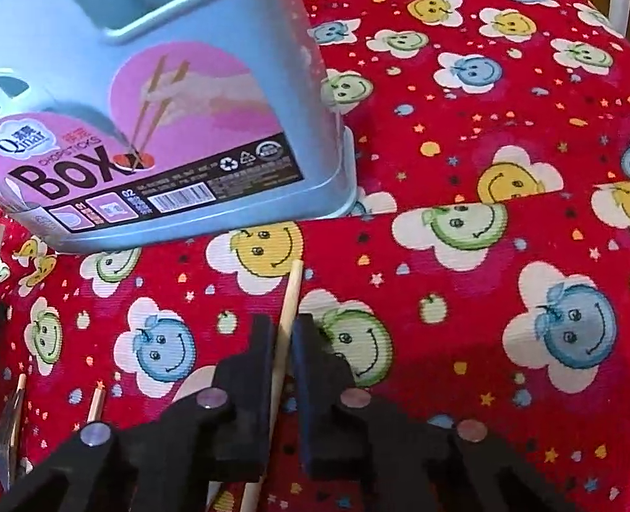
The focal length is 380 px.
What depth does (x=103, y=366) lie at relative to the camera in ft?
0.458

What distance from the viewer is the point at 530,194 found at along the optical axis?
5.14 inches

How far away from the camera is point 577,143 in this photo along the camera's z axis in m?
0.132

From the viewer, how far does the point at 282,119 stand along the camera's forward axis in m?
0.113

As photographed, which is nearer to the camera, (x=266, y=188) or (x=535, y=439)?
(x=535, y=439)

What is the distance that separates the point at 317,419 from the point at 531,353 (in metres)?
0.067

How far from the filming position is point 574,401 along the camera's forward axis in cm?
8.8

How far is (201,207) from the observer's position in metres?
0.144

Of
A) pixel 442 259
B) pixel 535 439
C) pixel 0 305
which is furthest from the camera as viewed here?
pixel 0 305

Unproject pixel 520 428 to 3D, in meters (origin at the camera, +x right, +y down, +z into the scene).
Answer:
(0.060, 0.051, 0.091)

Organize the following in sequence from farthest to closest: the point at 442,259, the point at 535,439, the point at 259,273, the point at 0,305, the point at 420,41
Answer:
the point at 420,41 → the point at 0,305 → the point at 259,273 → the point at 442,259 → the point at 535,439

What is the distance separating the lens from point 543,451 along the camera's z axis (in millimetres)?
84

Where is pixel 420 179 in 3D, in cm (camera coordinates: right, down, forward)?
(4.5, -3.1, 15.3)

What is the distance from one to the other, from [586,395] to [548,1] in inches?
9.50

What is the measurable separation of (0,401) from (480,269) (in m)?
0.247

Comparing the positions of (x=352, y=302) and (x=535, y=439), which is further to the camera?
(x=352, y=302)

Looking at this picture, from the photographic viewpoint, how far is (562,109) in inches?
5.65

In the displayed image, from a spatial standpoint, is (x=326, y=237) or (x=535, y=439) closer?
(x=535, y=439)

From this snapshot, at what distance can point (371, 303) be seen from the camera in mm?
119

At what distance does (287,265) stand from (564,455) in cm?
11.3

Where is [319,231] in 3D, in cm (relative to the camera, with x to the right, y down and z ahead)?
(0.2, -0.9, 13.7)

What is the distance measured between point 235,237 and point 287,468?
0.289 ft

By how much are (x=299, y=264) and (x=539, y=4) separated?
0.236m
